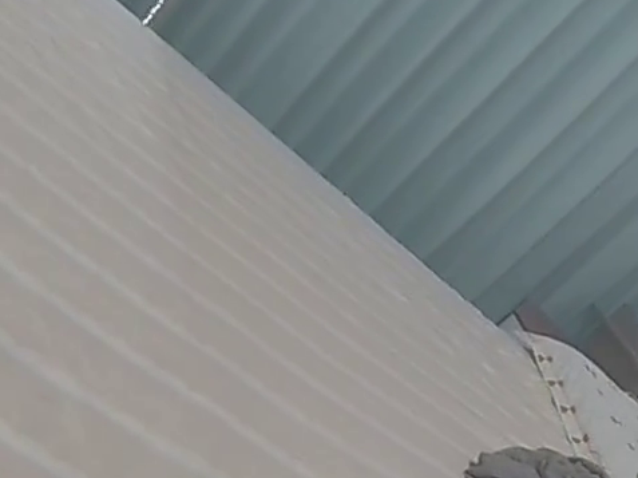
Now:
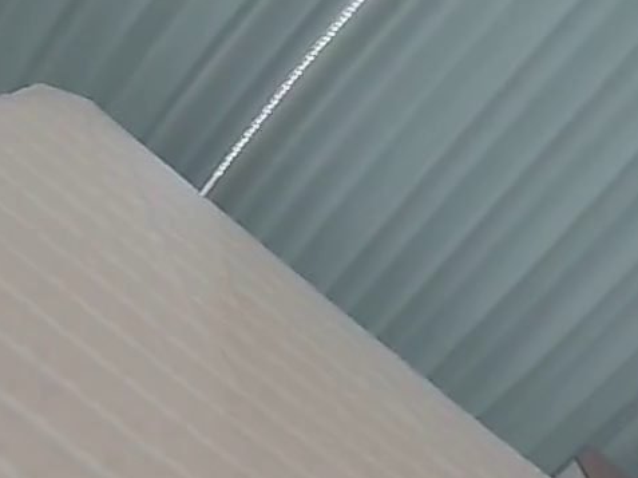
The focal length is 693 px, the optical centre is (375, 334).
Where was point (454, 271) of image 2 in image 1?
[397, 115]
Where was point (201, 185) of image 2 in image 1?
[142, 14]
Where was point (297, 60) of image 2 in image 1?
out of view
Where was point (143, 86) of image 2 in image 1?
out of view
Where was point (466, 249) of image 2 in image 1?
[410, 93]
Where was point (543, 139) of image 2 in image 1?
out of view
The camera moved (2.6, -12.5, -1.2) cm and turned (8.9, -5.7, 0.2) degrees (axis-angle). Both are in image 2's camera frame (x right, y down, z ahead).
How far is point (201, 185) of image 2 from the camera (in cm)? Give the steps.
Match in image 1: (142, 14)
Lens distortion: too large to triangulate
Estimated depth ≈ 174.2 cm
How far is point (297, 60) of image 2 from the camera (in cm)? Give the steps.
Match in image 1: out of view, so can't triangulate
Estimated depth ≈ 162.5 cm
